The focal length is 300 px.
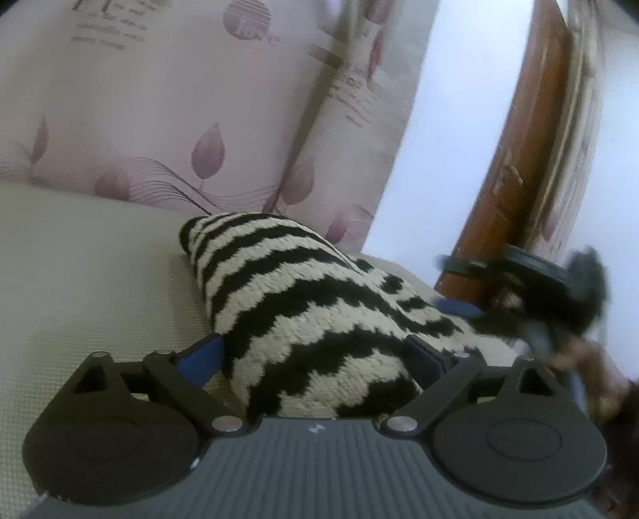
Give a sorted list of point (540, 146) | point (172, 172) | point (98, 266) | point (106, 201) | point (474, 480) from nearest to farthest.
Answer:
point (474, 480)
point (98, 266)
point (106, 201)
point (172, 172)
point (540, 146)

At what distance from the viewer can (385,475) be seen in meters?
0.045

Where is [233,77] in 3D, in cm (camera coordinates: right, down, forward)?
(-12.2, -28.6, 37.9)

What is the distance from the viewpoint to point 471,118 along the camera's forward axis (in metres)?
0.671

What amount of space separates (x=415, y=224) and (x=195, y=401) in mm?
757

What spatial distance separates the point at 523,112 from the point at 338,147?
2.807ft

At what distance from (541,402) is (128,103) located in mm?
482

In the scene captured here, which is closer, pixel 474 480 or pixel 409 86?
pixel 474 480

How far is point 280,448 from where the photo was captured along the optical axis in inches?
2.08

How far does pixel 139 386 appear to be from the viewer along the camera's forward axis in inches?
2.96

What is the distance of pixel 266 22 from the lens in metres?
0.350

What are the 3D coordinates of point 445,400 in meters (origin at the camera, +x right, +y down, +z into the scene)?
(0.035, 0.036, 0.067)

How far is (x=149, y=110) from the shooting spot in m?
0.337

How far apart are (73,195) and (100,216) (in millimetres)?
85

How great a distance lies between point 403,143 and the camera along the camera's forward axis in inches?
23.83

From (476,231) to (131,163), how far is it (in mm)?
1008

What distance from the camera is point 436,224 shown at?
0.791m

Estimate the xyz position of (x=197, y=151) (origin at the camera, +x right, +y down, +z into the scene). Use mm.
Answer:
(-180, -175, 415)

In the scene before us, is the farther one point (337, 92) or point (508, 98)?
point (508, 98)

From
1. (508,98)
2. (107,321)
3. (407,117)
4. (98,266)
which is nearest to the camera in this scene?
(107,321)

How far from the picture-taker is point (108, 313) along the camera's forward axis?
17.3 centimetres

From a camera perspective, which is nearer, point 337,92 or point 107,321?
point 107,321

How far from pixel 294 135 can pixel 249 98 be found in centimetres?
10.7
